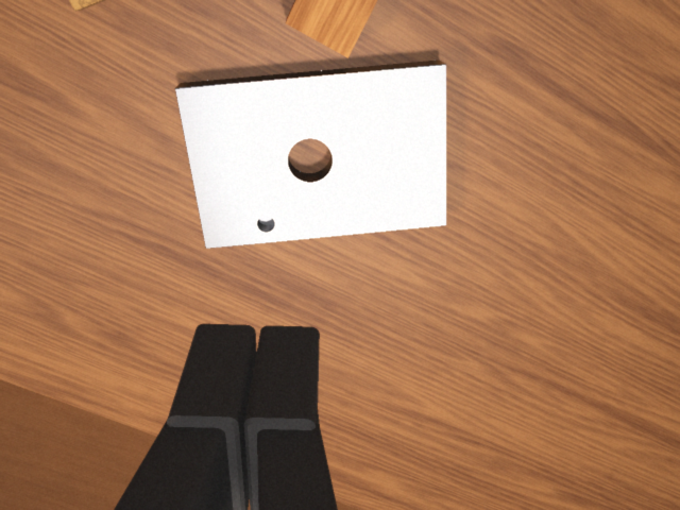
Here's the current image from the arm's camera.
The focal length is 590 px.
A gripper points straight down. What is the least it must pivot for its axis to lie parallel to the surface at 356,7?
90°
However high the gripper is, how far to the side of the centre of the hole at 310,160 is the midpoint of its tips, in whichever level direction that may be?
3.7 cm
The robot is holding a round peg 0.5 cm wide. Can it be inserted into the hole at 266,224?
yes
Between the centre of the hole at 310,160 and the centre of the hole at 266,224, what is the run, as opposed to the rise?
4.6 cm
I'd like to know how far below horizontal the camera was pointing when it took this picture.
64°
